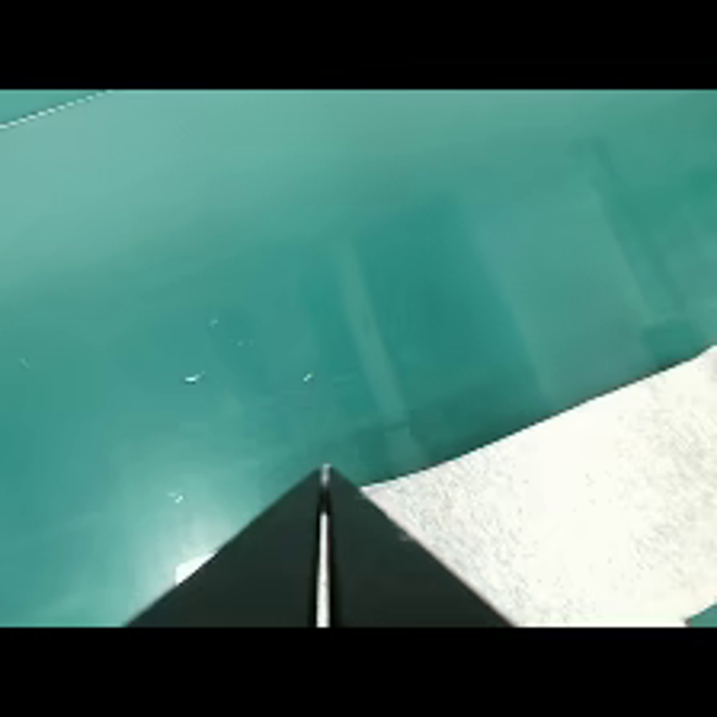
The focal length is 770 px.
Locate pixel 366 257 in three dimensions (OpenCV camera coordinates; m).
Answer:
(0.023, -0.080, 0.541)

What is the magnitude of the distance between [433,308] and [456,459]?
10.7 centimetres

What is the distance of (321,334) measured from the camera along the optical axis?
52.4 cm

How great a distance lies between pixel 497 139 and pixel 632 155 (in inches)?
3.78

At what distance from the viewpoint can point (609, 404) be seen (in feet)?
1.621

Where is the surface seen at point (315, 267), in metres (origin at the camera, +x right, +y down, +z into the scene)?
(-0.013, -0.073, 0.541)

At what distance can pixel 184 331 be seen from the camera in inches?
21.05

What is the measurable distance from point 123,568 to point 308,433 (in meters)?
0.145

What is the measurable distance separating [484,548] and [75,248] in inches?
13.96

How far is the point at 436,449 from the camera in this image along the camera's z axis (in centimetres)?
49.3

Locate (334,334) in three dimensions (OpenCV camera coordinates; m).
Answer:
(0.000, -0.025, 0.524)

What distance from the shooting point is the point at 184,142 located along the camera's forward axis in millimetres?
581

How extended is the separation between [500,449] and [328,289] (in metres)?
0.160

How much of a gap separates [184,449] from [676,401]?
0.321 m

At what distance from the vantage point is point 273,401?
0.512 m

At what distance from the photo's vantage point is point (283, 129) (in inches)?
22.80

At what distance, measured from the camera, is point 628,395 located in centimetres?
49.6

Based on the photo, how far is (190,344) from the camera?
531 millimetres
